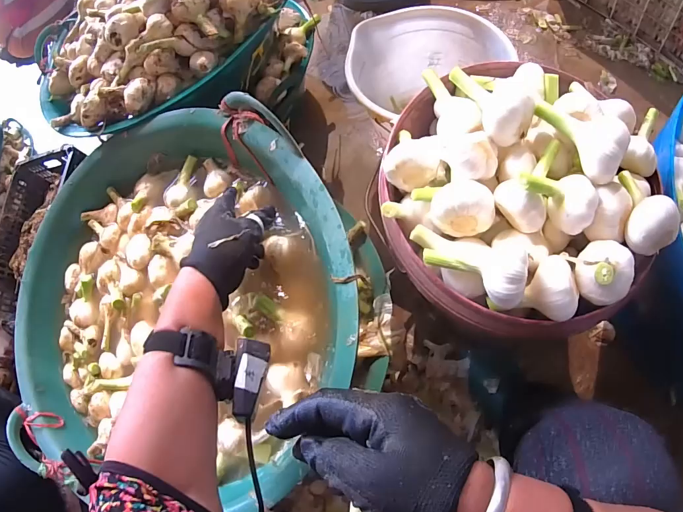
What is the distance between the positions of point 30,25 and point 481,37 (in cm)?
144.9

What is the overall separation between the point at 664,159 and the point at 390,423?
487 mm

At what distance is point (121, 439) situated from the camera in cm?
23.1

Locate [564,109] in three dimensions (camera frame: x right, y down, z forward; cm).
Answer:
(21.4, -14.3, 33.2)

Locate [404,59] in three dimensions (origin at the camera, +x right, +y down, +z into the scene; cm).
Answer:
(12.0, -38.0, 71.6)

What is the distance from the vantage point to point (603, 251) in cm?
29.9

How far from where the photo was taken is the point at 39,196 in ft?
3.386

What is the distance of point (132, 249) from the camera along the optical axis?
529 mm

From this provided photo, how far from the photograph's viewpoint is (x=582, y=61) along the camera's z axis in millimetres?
826

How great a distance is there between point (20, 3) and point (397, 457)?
1.627m

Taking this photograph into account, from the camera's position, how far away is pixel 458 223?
0.351m

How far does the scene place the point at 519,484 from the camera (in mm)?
180

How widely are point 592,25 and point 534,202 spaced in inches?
39.14

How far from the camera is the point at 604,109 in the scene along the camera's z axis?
12.68 inches

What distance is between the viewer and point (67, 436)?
0.437 m

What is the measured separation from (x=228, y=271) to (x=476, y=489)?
28.2 cm

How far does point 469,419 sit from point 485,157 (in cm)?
43.9

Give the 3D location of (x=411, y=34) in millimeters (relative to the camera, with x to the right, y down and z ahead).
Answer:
(130, -420, 680)
